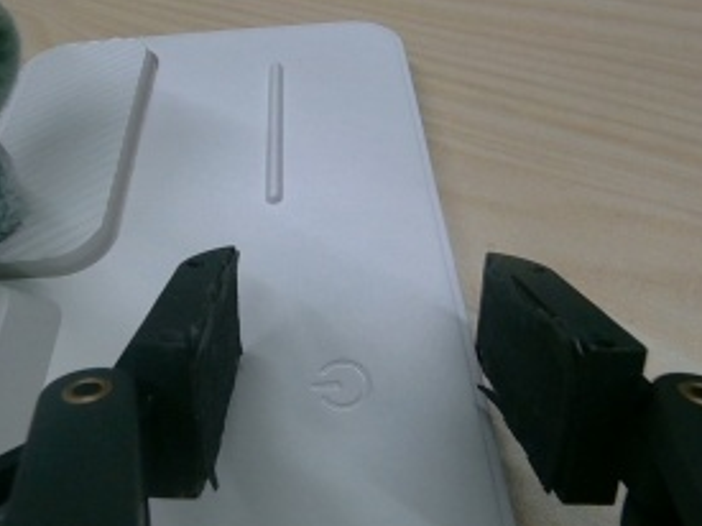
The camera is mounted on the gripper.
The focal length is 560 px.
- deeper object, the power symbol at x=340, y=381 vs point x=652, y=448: the power symbol at x=340, y=381
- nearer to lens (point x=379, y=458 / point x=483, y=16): point x=379, y=458
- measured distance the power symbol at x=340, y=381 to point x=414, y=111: 8cm
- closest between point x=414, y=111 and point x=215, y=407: point x=215, y=407
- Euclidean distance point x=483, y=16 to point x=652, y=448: 17cm
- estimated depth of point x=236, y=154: 15cm
